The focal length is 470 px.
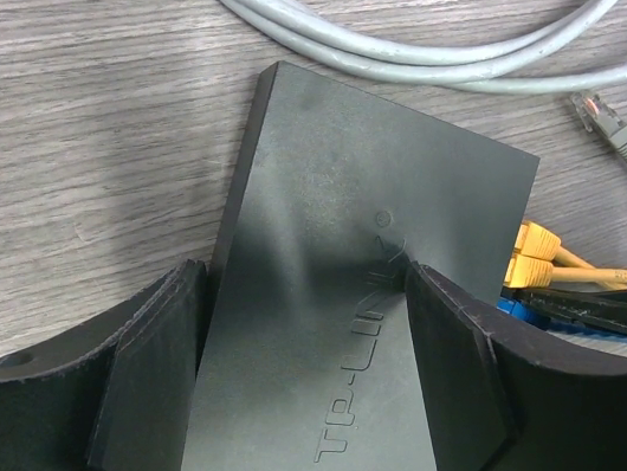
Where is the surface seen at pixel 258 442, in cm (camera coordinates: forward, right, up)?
(14.8, -1.7, -6.5)

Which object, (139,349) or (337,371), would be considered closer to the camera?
(139,349)

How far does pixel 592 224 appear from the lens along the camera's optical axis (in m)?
0.21

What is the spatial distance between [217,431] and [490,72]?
15.0cm

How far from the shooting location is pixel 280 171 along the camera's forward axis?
0.430 ft

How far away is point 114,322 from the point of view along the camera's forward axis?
0.315 feet

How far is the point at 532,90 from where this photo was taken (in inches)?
6.93

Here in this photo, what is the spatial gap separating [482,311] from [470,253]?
5.9 cm

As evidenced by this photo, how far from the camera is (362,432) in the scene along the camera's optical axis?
16.0 cm

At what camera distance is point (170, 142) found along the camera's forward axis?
14.5 cm

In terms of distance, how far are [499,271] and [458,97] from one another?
6.7cm

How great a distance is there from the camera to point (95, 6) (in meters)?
0.13

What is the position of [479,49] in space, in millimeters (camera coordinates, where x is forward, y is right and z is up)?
(161, 59, 66)

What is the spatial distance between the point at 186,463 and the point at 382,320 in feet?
0.24

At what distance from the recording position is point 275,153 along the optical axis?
0.426 feet

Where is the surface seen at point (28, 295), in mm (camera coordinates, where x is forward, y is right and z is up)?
(139, -85, -18)

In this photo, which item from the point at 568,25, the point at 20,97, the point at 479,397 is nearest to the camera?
the point at 479,397

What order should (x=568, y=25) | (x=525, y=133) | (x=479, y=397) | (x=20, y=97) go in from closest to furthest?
(x=479, y=397)
(x=20, y=97)
(x=568, y=25)
(x=525, y=133)

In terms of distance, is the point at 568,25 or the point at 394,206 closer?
the point at 394,206

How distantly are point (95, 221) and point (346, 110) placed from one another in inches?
3.26

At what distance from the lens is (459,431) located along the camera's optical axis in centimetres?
9.9

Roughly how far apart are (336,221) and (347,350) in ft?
0.14
